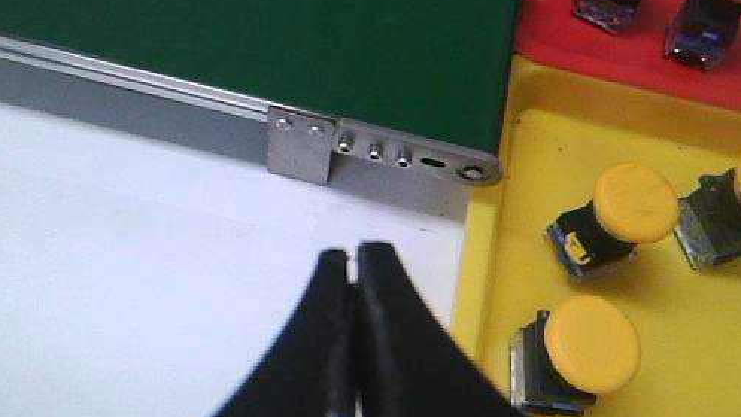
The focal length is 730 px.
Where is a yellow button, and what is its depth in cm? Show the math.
Location: (591, 340)
Edges: (560, 375), (623, 313)
Apparent size = √((623 - 560)² + (375 - 313)²) = 88 px
Real size ≈ 3.7 cm
Distance = focal length · real size / apparent size = 730 · 3.7 / 88 = 30.7 cm
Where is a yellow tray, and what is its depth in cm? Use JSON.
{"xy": [728, 396], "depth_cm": 35.9}
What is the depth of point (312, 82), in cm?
35.1
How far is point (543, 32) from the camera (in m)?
0.465
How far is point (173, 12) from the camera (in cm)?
36.3
